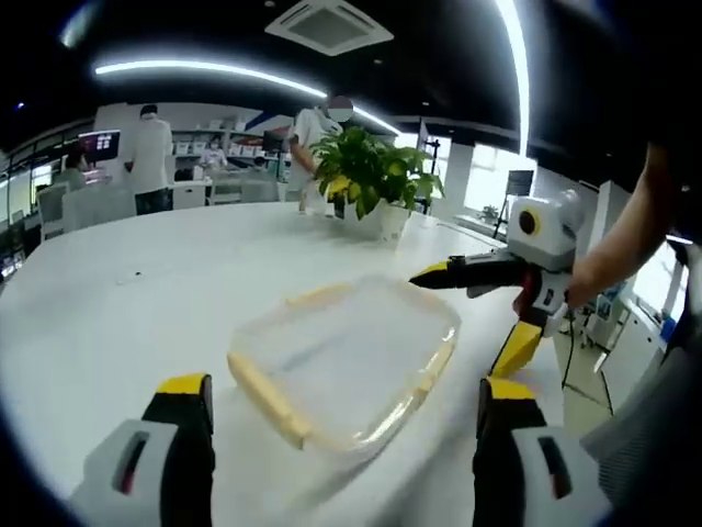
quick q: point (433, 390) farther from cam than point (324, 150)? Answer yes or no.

No.

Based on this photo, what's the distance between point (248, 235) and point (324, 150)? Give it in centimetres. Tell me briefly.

That's roughly 31.6 cm.

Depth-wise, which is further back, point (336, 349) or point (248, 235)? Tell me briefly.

point (248, 235)

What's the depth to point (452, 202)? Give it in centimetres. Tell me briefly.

Roughly 512.8 cm from the viewpoint.

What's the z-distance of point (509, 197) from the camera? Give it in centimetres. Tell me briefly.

Roughly 235.4 cm.

